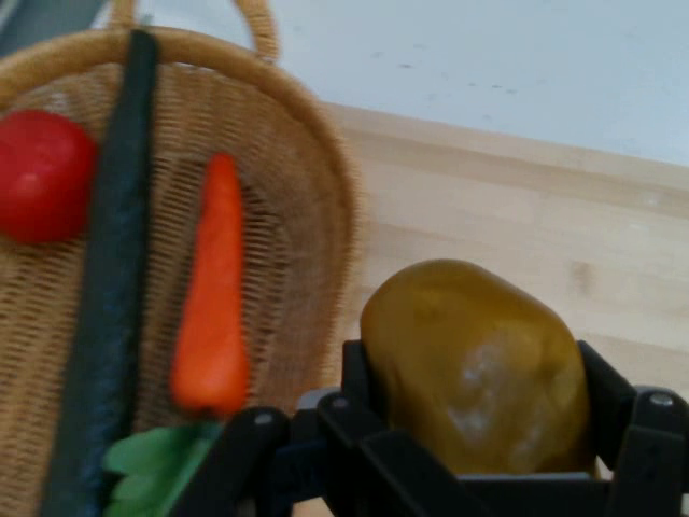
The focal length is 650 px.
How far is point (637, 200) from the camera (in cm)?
44.7
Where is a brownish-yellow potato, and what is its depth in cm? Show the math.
Position in the image: (477, 365)
Edges: (376, 378), (582, 359)
Size in the image = sqrt((582 - 376)^2 + (378 - 359)^2) = 207 px
True size ≈ 4.9 cm
Distance = focal length * true size / size in the image = 650 * 4.9 / 207 = 15.4 cm
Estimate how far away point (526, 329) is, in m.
0.153
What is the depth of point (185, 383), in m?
0.337
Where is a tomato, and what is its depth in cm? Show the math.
Position in the image: (46, 150)
Edges: (48, 113), (48, 240)
Size in the image = 240 - 113 = 127 px
True size ≈ 7.4 cm
Distance = focal length * true size / size in the image = 650 * 7.4 / 127 = 37.9 cm
